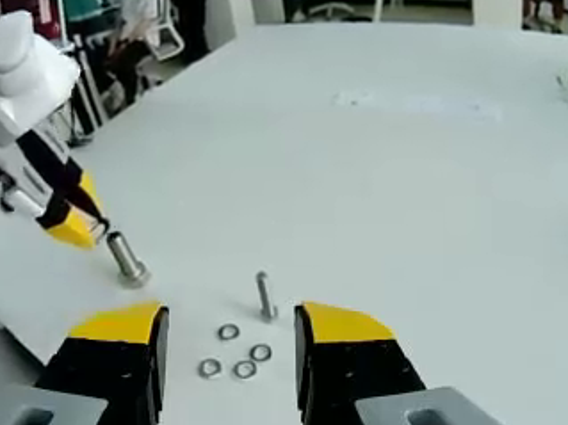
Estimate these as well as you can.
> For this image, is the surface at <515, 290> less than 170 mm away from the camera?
no
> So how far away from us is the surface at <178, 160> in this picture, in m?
0.563 m
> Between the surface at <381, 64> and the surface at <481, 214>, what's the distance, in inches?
19.6 in
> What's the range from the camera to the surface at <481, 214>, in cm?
39.2 cm
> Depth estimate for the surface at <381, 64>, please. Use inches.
30.3 in
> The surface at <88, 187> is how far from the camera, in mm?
317 mm
